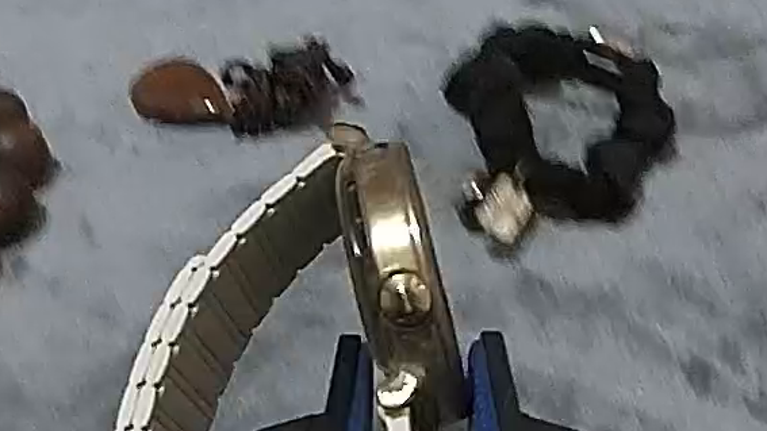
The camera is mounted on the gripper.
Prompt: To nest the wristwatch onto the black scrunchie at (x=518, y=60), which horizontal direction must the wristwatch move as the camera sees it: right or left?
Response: right

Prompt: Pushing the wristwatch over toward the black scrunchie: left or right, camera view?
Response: right

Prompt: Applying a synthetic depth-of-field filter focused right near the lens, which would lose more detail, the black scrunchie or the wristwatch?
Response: the black scrunchie

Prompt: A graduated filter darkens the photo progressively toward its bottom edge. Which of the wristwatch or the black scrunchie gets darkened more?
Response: the wristwatch

